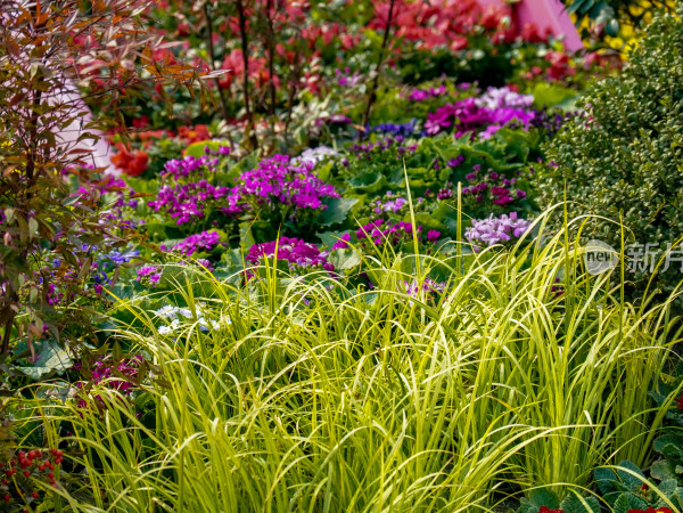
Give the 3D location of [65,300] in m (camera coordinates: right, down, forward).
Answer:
(-0.78, 0.12, 2.32)

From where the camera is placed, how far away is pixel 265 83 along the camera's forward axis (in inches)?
203

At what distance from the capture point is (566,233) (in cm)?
254

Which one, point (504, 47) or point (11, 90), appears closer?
point (11, 90)

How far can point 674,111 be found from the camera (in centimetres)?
297

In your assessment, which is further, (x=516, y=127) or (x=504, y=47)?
(x=504, y=47)

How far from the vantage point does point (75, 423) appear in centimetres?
232

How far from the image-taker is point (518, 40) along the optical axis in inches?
274

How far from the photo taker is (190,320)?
8.87 feet

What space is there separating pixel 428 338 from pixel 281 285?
0.79 metres

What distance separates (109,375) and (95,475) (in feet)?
1.19

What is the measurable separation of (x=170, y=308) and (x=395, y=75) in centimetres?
247

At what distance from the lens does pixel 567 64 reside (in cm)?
645

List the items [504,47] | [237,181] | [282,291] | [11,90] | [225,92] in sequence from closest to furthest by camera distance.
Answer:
[11,90]
[282,291]
[237,181]
[225,92]
[504,47]

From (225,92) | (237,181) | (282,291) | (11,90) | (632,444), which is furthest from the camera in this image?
(225,92)

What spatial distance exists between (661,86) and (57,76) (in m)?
2.19

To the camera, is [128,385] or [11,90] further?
[128,385]

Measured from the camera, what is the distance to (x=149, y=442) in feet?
8.30

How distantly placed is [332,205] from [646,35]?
157 centimetres

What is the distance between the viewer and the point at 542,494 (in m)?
2.21

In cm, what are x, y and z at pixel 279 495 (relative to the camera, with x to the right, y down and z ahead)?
(-16, 60, 206)

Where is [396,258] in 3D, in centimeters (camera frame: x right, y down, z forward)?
(18, 1, 268)

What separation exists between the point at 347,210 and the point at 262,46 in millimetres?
1882
